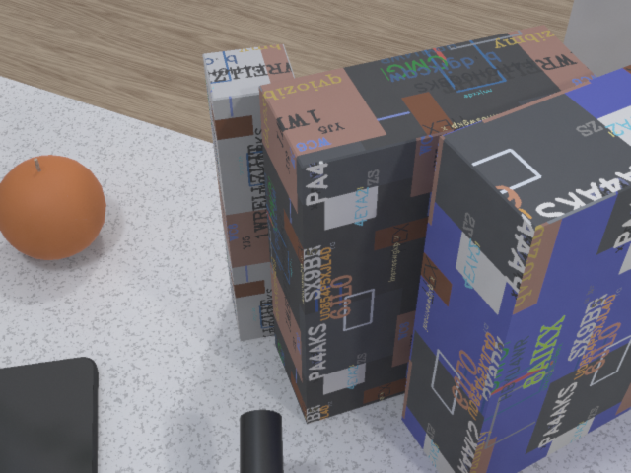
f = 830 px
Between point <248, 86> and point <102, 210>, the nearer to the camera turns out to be point <248, 86>.
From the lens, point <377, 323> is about 0.452 meters away.
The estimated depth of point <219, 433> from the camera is 0.497 meters.
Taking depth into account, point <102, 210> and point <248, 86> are 0.212 meters apart.
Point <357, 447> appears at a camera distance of 0.490 meters.
